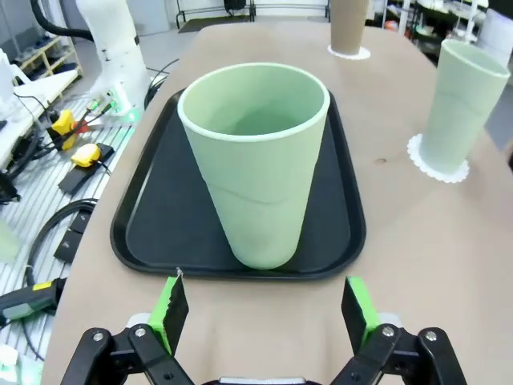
Q: At a constant speed, which of the mint cup near 253,116 or the brown cup near 348,12 would the camera reach later if heading straight for it?
[a] the brown cup [b] the mint cup
A: [a] the brown cup
Q: Advising a photographer using on-camera flash on two matching objects: which risks being underexposed, the mint cup near 253,116 or the brown cup near 348,12?
[a] the mint cup [b] the brown cup
A: [b] the brown cup
Q: Of two statements, 'the black tray near 166,228 is left of the centre' and 'the black tray near 166,228 is right of the centre', which is true, the second or the first?
[a] the second [b] the first
A: [b] the first
Q: Which side of the image is free of the brown cup near 348,12, left or right?
[a] right [b] left
A: [b] left
Q: Using top-left origin pixel coordinates, which of the mint cup near 253,116 or the brown cup near 348,12 has the minimum vertical coordinate?
[a] the brown cup [b] the mint cup
A: [a] the brown cup
